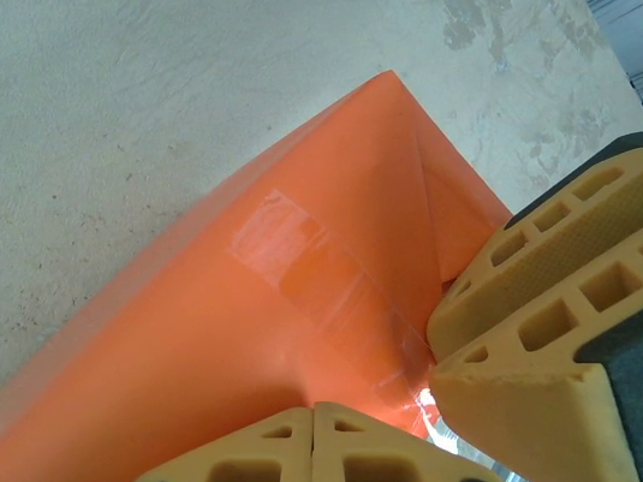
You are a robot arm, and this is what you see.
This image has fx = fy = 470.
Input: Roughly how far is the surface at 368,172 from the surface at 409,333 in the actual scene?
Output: 39 millimeters
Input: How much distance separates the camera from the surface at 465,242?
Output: 122 millimeters
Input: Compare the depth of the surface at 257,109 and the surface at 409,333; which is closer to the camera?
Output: the surface at 409,333
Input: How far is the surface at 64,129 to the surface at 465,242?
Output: 193 millimeters
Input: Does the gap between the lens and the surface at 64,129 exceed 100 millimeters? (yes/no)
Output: yes
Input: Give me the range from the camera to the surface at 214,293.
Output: 87 millimeters
